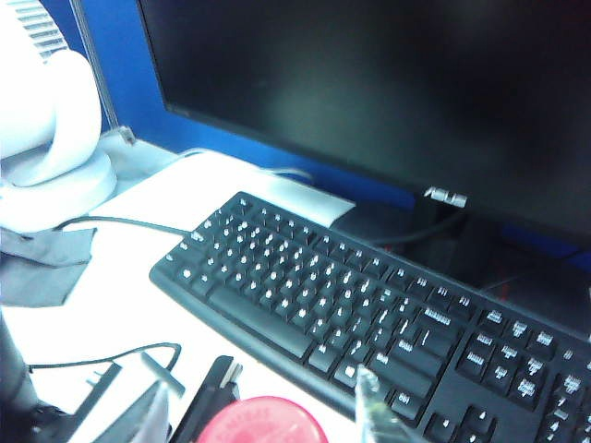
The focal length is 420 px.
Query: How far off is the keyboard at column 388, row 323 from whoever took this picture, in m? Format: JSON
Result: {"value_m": 0.360}
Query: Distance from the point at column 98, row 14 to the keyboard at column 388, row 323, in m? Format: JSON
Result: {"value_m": 0.650}
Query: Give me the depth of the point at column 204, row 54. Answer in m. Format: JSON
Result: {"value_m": 0.375}
